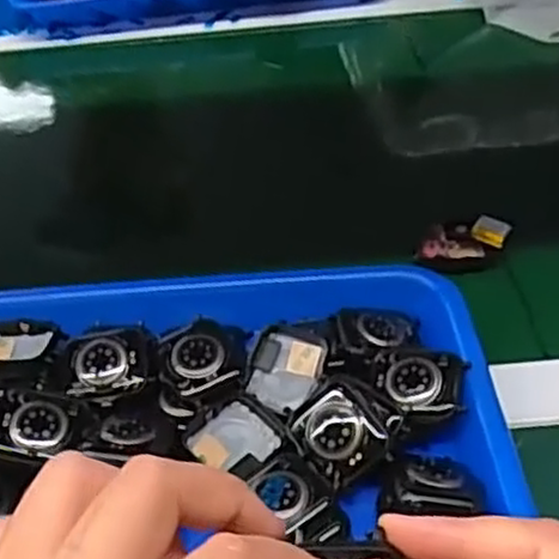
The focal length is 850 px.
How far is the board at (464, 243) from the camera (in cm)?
48.9
